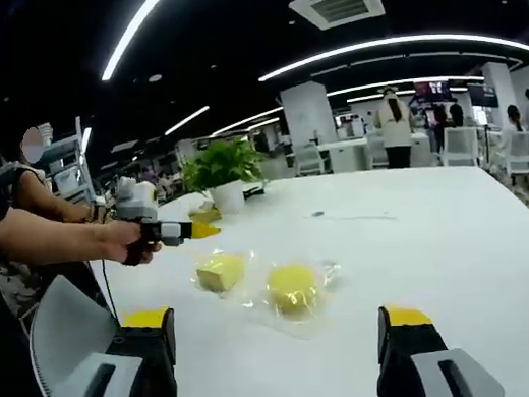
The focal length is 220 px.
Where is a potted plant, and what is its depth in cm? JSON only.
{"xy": [218, 171], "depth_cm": 84.8}
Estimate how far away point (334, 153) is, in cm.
309.6
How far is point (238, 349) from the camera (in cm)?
25.5
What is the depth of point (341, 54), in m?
3.563
